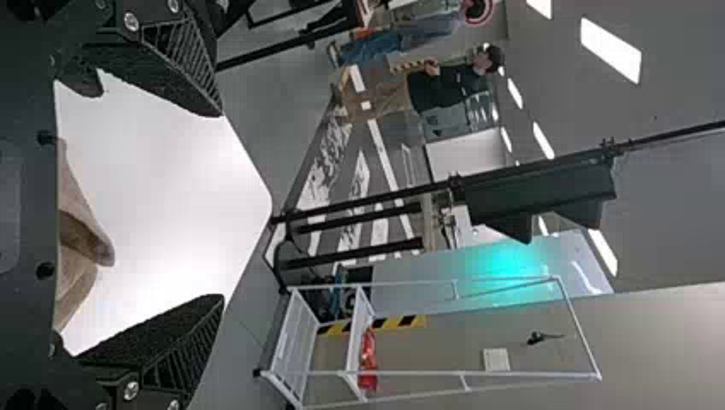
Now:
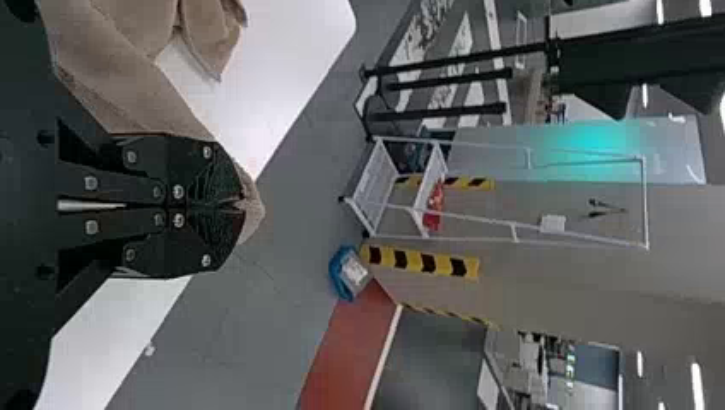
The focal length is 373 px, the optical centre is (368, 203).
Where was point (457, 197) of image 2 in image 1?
[389, 341]
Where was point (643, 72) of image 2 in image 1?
[538, 201]
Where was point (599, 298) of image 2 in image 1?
out of view
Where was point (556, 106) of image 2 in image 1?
[447, 218]
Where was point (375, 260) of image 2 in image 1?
out of view
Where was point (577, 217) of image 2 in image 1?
[518, 349]
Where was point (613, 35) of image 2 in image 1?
[504, 171]
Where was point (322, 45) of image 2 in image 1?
[232, 241]
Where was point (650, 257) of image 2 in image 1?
[602, 383]
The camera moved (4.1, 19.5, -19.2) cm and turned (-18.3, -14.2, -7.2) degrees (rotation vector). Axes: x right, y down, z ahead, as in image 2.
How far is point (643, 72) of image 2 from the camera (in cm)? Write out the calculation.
In image 1: (538, 201)
Lens distortion: small
Without the rotation = (538, 201) rotated by (18.3, 14.2, 7.2) degrees = (687, 100)
Disparity in x = 687 - 643 = 44 px
Pixels from centre = 687 - 368 = 319 px
Depth = (focal length * move right - pixels from centre * move ahead) / disparity = (373 * 4.1 - 319 * (-19.2)) / 44 = (1529.3 - (-6124.8)) / 44 = 7654.1 / 44 = 174.0 cm
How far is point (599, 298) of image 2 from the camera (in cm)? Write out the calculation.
In image 1: out of view, so can't triangulate
Depth ~ 192.7 cm
